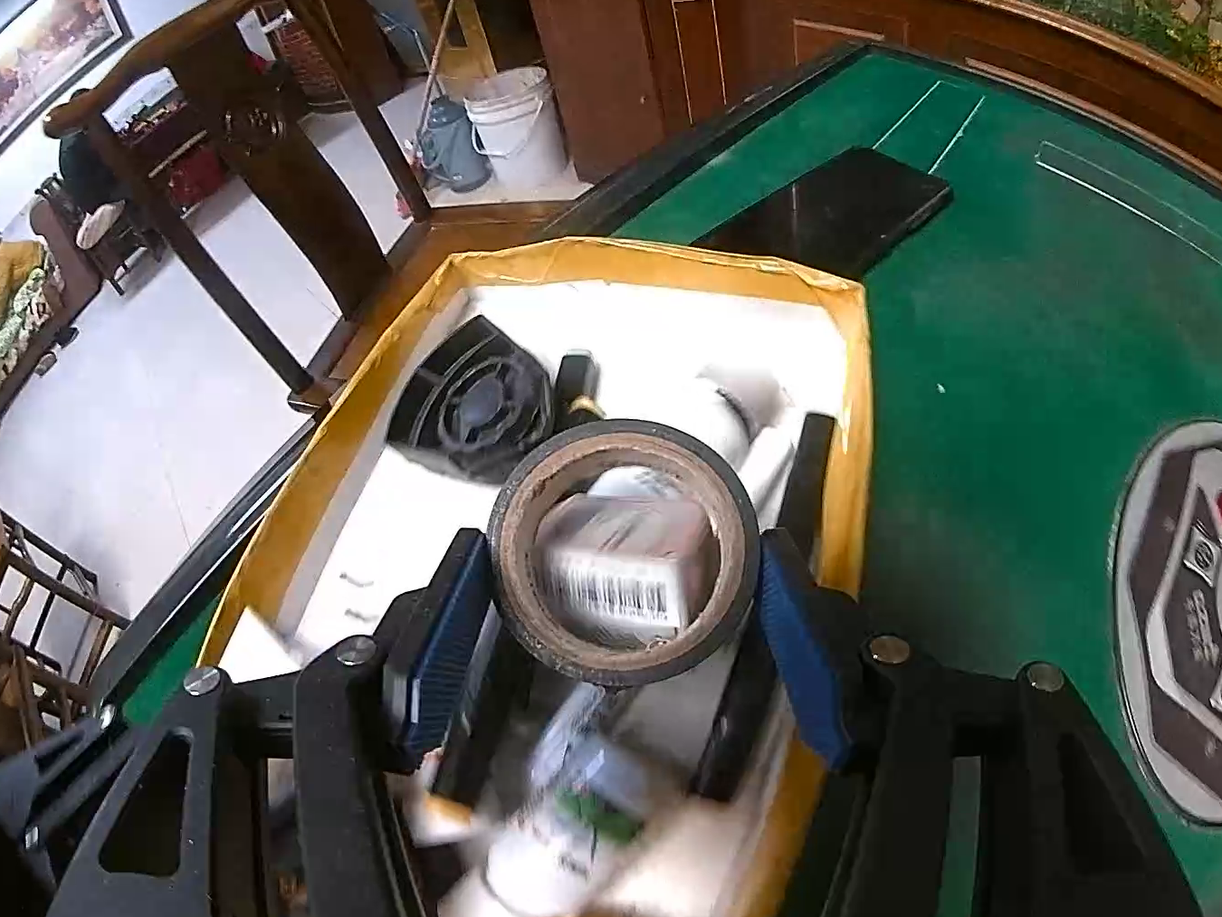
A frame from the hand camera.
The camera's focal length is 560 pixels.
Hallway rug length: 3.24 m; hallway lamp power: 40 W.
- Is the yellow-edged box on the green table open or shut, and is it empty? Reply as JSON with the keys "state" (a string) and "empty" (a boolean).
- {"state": "open", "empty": false}
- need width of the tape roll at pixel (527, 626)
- 2.2in.
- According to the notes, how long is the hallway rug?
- 3.24 m
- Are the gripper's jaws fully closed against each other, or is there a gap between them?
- The jaws are partly open, with a gap between them.
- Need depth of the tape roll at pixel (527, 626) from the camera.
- 4.1in.
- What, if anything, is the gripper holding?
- The gripper is holding a roll of dark tape.
